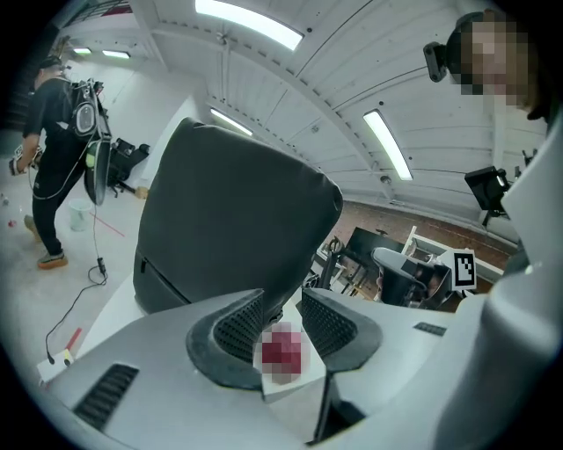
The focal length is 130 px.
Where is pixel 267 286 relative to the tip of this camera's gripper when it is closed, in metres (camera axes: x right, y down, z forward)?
(-0.027, 0.024, 0.045)

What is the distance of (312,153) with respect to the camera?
3.355 metres

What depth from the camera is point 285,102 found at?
1969mm

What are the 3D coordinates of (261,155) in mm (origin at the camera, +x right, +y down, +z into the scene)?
(-23, -76, 135)

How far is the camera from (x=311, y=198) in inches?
5.44

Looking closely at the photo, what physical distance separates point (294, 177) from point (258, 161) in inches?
1.70

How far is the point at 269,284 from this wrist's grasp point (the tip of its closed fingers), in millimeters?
55

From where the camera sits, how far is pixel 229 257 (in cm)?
15.2

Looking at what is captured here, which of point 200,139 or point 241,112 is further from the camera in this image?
point 241,112

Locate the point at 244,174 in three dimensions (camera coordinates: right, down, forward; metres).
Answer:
(-0.043, -0.055, 0.138)

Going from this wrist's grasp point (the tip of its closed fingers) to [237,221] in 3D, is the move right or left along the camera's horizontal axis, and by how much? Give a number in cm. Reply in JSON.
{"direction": "left", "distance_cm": 6.0}

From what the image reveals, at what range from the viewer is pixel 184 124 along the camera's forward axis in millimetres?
131

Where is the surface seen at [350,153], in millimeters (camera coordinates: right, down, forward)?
(1440, -1525, 2476)

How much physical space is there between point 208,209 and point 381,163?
306.8cm

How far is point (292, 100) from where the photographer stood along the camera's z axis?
185.3 centimetres

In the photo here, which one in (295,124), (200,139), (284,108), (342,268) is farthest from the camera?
(342,268)

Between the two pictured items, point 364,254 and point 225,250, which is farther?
point 364,254

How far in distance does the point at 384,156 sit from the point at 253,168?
112.59 inches

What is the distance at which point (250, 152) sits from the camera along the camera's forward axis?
0.135 m

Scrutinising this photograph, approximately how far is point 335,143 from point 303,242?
10.132 feet

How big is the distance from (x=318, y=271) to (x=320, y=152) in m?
3.210

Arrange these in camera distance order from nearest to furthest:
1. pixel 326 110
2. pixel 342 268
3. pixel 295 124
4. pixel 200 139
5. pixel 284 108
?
1. pixel 200 139
2. pixel 326 110
3. pixel 284 108
4. pixel 295 124
5. pixel 342 268

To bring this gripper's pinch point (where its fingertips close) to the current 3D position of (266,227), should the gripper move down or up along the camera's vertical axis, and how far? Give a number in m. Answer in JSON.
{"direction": "up", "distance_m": 0.050}

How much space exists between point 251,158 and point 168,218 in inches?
5.50

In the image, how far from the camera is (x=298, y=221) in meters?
0.142

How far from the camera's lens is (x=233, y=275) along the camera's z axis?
155 millimetres

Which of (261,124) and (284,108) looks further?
(261,124)
